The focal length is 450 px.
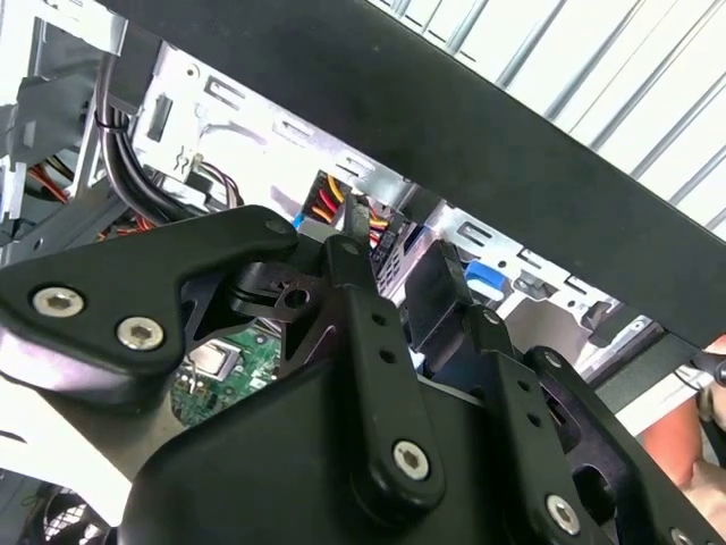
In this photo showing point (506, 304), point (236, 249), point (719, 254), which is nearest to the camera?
point (236, 249)

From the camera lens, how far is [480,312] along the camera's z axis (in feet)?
0.421

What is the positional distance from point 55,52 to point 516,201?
0.157 metres

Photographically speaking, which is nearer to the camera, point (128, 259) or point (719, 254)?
point (128, 259)

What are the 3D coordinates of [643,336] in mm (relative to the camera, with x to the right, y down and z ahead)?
(111, 26, 175)

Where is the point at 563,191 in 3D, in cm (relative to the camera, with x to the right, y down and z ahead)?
(6.3, -2.5, 14.0)

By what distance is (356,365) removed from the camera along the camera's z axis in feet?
0.254

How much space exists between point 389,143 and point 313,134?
0.076 ft

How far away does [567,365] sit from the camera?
4.86 inches

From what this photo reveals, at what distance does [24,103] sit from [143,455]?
0.234 meters

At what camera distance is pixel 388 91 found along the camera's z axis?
12.6 cm

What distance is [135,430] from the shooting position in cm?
6.8

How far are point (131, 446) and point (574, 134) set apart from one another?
0.320 m

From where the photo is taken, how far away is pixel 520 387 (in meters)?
0.094

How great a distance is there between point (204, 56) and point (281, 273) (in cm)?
6.5

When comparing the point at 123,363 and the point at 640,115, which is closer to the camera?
the point at 123,363

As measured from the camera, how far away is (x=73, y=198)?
20.9 cm

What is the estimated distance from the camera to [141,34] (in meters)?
0.124

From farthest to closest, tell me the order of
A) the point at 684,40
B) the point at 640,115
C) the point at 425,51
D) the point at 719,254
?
the point at 640,115 → the point at 684,40 → the point at 719,254 → the point at 425,51

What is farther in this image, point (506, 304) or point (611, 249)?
point (506, 304)

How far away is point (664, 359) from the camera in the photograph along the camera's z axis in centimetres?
17.5

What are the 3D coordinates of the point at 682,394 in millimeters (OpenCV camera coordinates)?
(309, 120, 428)
